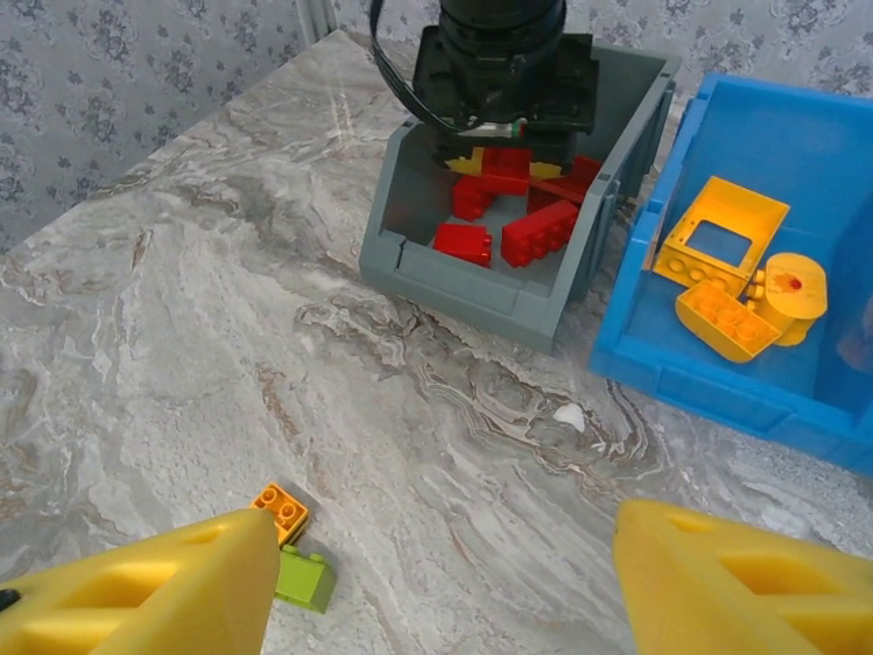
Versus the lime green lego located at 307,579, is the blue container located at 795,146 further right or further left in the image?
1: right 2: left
1
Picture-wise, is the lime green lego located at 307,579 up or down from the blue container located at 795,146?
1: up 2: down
2
